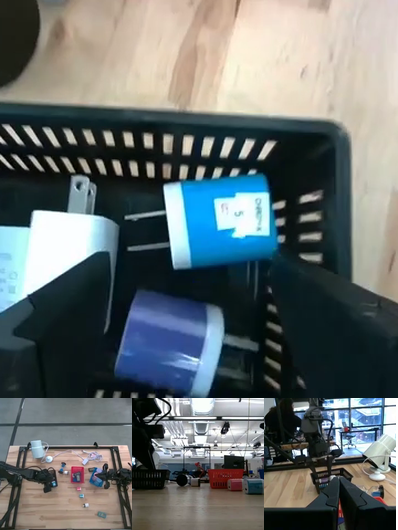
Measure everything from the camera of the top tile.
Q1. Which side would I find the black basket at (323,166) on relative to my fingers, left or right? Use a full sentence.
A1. Aligning the TCP with the black basket at (323,166) requires a shift to the right.

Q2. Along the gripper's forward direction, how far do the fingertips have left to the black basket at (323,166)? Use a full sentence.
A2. Ignoring sideways offset, the black basket at (323,166) is ahead of the fingertips along the tool axis by 1.6 cm.

